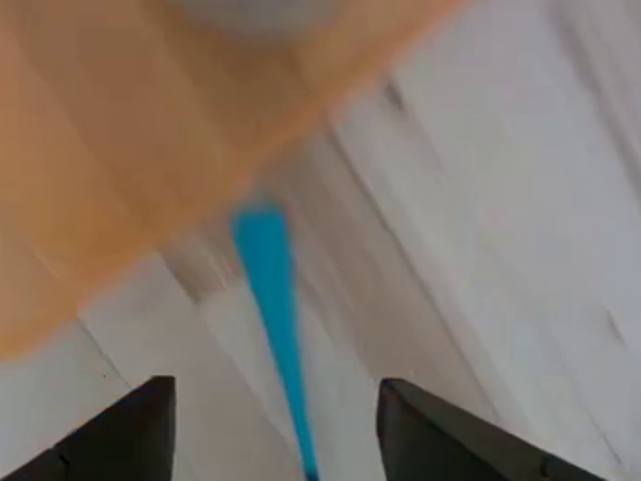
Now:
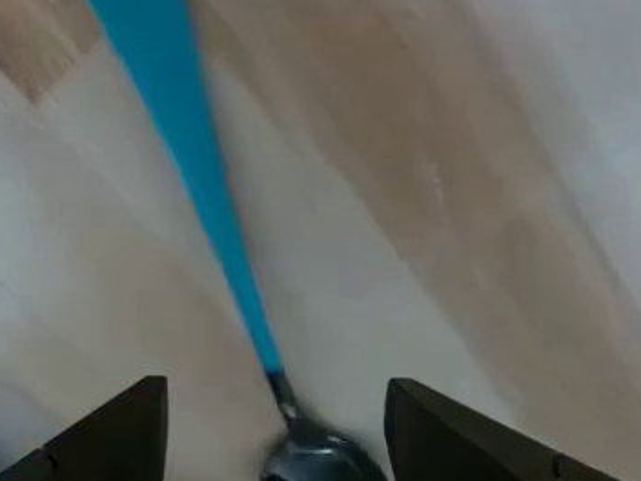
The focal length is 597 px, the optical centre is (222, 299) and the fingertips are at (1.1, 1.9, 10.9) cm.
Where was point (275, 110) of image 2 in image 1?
[330, 329]
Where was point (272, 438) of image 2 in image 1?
out of view
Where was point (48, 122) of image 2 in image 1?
[203, 318]
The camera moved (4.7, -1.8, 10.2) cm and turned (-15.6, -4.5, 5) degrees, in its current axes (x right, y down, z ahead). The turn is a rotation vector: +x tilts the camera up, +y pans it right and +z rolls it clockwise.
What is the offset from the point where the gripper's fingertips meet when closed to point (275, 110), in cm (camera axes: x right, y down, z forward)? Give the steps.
In image 1: (330, 329)
Lens distortion: small
Without the rotation = (330, 329) rotated by (15.6, 4.5, -5) degrees = (378, 151)
Shift in x = 378 - 275 = 103 px
Pixels from centre = 378 - 222 = 156 px
Depth = (focal length × move right - pixels from centre × move ahead) / shift = (597 × 4.7 - 156 × 10.2) / 103 = (2805.9 - 1591.2) / 103 = 1214.7 / 103 = 11.8 cm
Right of the camera = (x - centre x) × depth / focal length = (275 - 222) × 11.8 / 597 = 1.0 cm
Down from the camera = (y - centre y) × depth / focal length = (110 - 299) × 11.8 / 597 = -3.7 cm
Offset = (right, down, depth) - fingertips = (1.0, -3.7, 11.8) - (1.1, 1.9, 10.9) = (-0.1, -5.6, 0.9) cm
Between the fingers? no
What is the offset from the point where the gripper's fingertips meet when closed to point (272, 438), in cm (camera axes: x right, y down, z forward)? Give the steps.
In image 1: out of view, so can't triangulate
Estimated depth ≈ 17.5 cm
Right of the camera = (x - centre x) × depth / focal length = (272 - 222) × 17.5 / 597 = 1.5 cm
Down from the camera = (y - centre y) × depth / focal length = (438 - 299) × 17.5 / 597 = 4.1 cm
Offset = (right, down, depth) - fingertips = (1.5, 4.1, 17.5) - (1.1, 1.9, 10.9) = (0.4, 2.2, 6.6) cm
Between the fingers? no
